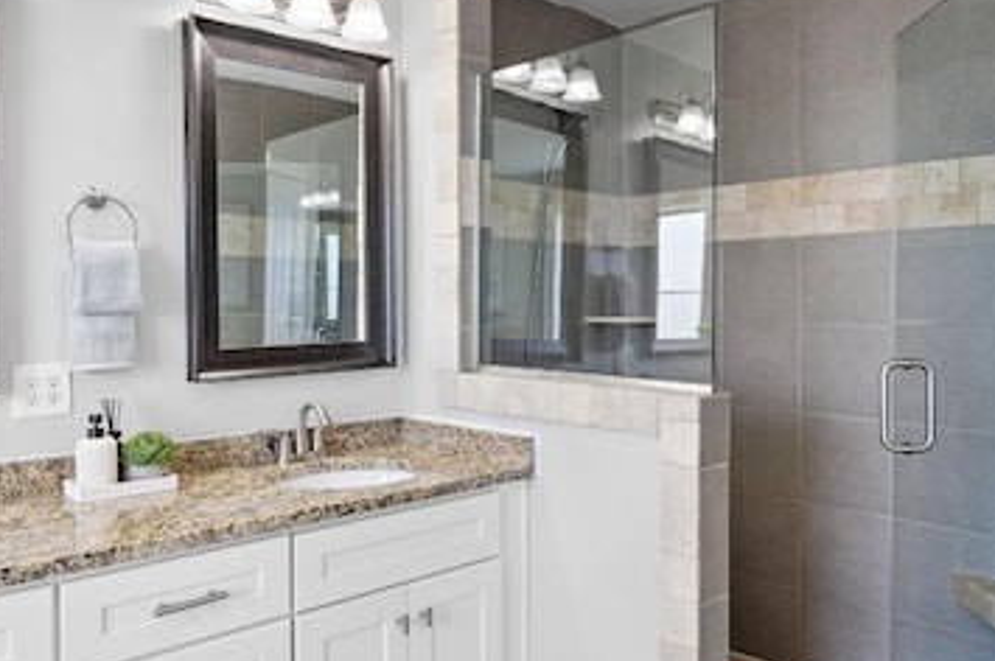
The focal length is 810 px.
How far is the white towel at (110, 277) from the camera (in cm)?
196.5
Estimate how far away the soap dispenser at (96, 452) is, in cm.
186.8
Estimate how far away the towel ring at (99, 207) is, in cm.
200.4
